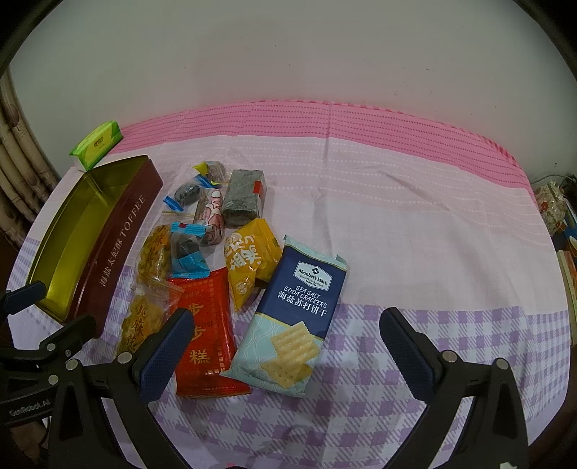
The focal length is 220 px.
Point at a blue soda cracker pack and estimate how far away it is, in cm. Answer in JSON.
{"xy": [277, 354], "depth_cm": 13.9}
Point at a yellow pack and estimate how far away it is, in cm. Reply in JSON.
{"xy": [253, 251], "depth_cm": 16.7}
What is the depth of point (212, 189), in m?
0.213
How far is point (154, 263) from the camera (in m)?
0.183
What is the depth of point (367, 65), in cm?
29.5
